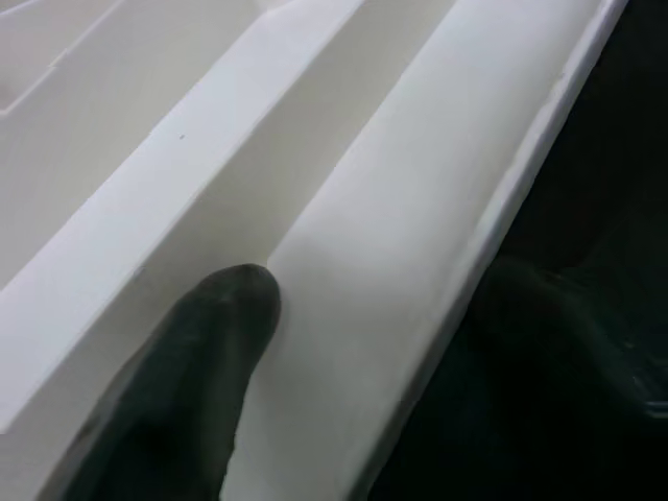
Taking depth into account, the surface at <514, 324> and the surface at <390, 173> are 6.0 centimetres apart.
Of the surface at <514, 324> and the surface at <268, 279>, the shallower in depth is the surface at <514, 324>.
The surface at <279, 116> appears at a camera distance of 11.2 centimetres.
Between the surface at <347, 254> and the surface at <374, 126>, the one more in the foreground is the surface at <347, 254>.
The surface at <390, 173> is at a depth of 12.2 centimetres.
